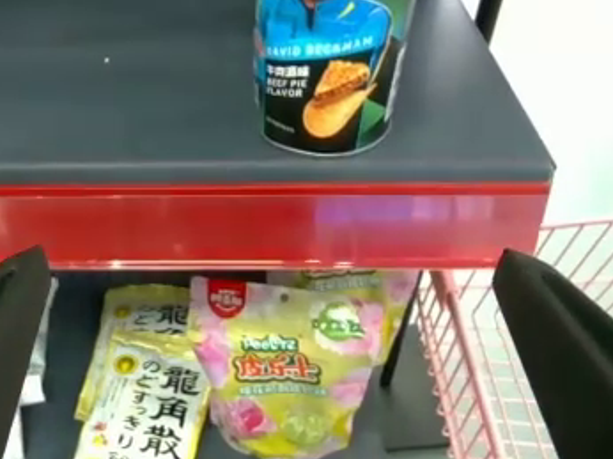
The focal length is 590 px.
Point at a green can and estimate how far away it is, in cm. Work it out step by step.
Location: (333, 57)
Edges: (254, 62), (399, 62)
Apparent span = 399 - 254 = 145 px
Actual span ≈ 6.0 cm
Distance from the camera = focal length × actual span / apparent span = 590 × 6.0 / 145 = 24.4 cm
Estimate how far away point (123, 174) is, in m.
0.267
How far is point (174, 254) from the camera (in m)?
0.275
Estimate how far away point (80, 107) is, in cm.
30.8
